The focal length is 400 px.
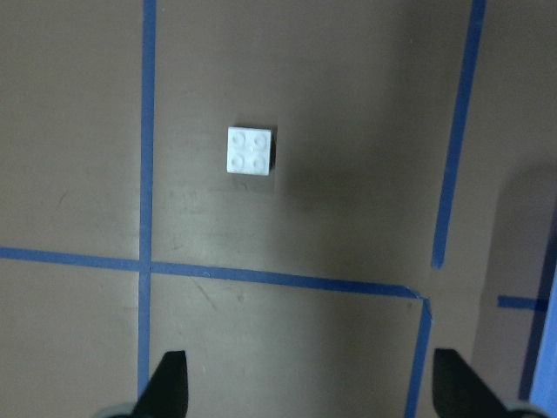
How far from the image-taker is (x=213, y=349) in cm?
35.7

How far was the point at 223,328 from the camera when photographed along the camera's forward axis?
35.3cm

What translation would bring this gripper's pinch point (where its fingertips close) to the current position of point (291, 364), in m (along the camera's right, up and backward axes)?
(-0.003, -0.078, -0.196)

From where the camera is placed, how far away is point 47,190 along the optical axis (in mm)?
334

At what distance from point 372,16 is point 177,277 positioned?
258 mm

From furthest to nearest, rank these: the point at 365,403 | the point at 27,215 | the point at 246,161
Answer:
the point at 365,403 > the point at 27,215 > the point at 246,161

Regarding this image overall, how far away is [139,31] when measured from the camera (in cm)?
30.7

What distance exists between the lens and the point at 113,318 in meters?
0.355

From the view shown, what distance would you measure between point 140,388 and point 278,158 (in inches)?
9.62

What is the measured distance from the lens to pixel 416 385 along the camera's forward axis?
1.164 ft

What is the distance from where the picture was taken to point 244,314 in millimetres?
349

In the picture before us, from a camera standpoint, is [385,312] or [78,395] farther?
[78,395]

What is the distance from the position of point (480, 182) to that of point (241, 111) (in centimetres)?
19.7

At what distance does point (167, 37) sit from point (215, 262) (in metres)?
0.181

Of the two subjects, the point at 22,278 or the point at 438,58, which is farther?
the point at 22,278

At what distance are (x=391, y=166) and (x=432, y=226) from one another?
6.0 cm

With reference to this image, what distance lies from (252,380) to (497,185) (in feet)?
0.867

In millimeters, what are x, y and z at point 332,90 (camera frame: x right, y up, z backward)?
(40, 92, -310)

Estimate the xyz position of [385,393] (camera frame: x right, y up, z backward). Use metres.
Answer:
(0.093, -0.162, -0.358)

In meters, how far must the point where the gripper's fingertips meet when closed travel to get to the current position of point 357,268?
0.184

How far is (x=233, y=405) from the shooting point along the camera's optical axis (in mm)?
367

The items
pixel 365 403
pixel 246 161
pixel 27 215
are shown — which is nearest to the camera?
pixel 246 161

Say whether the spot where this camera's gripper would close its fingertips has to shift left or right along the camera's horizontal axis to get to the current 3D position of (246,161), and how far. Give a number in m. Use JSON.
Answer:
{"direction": "left", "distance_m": 0.038}

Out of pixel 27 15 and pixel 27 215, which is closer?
pixel 27 15

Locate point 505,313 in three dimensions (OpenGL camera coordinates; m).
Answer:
(0.188, -0.086, -0.338)

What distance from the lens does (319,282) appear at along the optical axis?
34.0 cm

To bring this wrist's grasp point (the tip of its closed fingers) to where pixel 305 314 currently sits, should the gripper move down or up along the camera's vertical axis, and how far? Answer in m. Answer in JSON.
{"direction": "down", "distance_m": 0.032}
